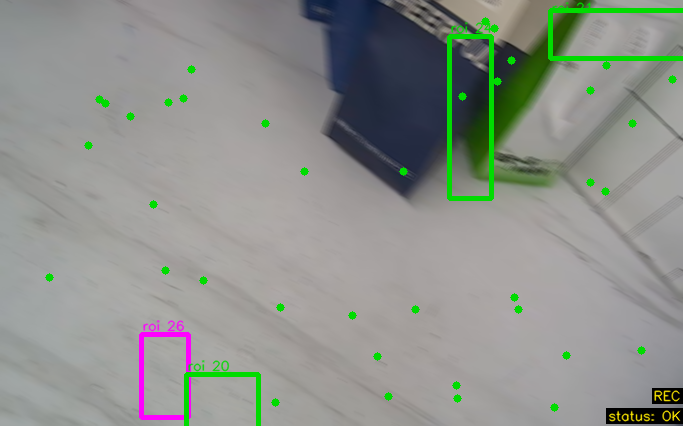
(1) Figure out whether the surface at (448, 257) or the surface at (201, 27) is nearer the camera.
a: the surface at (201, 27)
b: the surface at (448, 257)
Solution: b
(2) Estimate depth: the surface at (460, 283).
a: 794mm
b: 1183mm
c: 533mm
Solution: c
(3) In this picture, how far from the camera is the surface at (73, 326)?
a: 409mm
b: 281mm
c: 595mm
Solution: a
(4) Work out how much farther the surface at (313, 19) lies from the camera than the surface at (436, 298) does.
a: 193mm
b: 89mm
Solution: a
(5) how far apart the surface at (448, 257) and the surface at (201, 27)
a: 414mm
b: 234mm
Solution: a
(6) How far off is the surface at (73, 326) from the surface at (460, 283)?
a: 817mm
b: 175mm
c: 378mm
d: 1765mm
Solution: c
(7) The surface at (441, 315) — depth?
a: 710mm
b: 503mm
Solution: b
